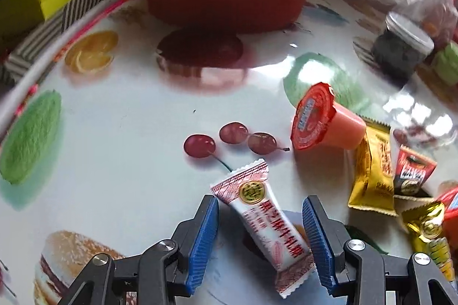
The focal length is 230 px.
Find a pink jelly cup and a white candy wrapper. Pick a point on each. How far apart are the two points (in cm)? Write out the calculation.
Pink jelly cup: at (321, 120), depth ~ 13.2 cm
White candy wrapper: at (244, 190), depth ~ 11.7 cm
Difference across the image ~ 5.9 cm
Depth difference = 13.2 - 11.7 = 1.5 cm
Distance = sqrt(difference across the image**2 + depth difference**2) = sqrt(5.9**2 + 1.5**2) = 6.1 cm
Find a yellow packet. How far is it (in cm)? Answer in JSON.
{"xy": [372, 192], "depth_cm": 13.1}
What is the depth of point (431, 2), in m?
0.22
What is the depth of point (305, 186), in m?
0.14
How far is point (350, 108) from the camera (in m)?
0.19
